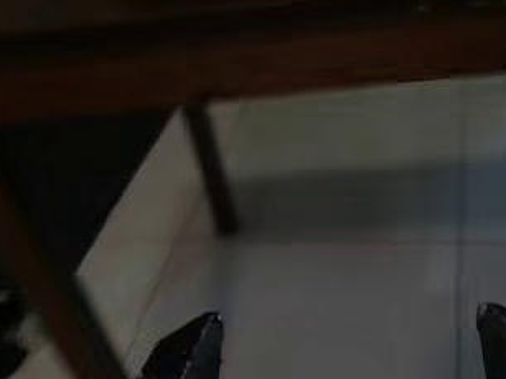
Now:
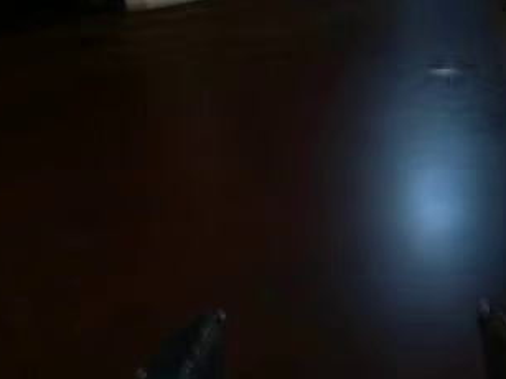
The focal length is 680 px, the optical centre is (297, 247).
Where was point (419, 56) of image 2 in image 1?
out of view
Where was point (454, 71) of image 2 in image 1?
out of view
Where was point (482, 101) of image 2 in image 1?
out of view
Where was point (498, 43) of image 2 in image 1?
out of view
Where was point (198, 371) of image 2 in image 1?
on the gripper
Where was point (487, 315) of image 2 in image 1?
on the gripper
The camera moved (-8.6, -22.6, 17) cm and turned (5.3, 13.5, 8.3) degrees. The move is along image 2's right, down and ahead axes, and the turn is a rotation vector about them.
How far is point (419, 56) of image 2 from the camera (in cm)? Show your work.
Same point in image 1: out of view, so can't triangulate
Estimated depth: about 54.9 cm
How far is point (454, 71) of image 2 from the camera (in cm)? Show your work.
Same point in image 1: out of view, so can't triangulate
Estimated depth: about 51.7 cm
